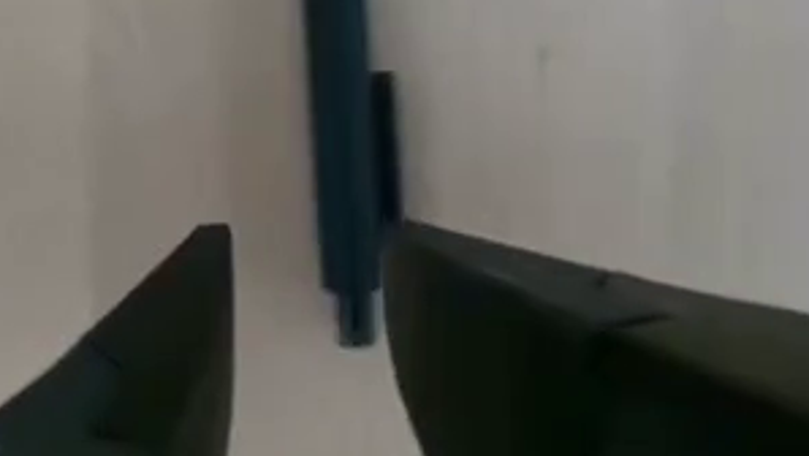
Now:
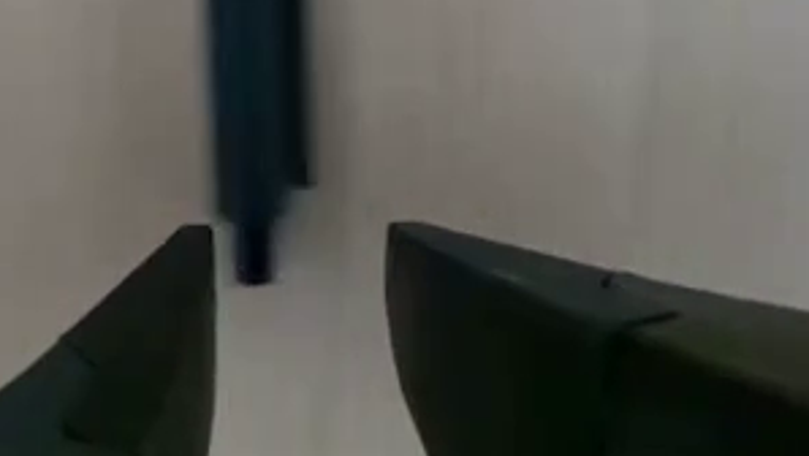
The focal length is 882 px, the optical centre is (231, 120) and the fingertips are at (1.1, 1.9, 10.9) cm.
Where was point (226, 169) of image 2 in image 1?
[328, 248]
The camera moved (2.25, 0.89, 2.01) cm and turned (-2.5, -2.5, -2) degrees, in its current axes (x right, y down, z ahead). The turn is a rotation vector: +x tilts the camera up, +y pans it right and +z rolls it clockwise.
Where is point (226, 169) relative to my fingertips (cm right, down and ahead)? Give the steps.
Same point in image 1: (328, 248)
Lens distortion: small
With the camera's turn undone = (328, 248) rotated by (2.5, 2.5, 2) degrees = (363, 214)
Disparity in x = 363 - 226 = 137 px
Pixels from centre = 363 - 231 = 132 px
Depth = (focal length * move right - pixels from centre * move ahead) / disparity = (882 * 2.25 - 132 * 2.01) / 137 = (1984.5 - 265.32) / 137 = 1719.18 / 137 = 12.5 cm
Right of the camera = (x - centre x) * depth / focal length = (226 - 231) * 12.5 / 882 = -0.1 cm
Down from the camera = (y - centre y) * depth / focal length = (169 - 120) * 12.5 / 882 = 0.7 cm
From the fingertips = (right, down, depth) - fingertips = (-0.1, 0.7, 12.5) - (1.1, 1.9, 10.9) = (-1.2, -1.2, 1.6) cm
Between the fingers? no
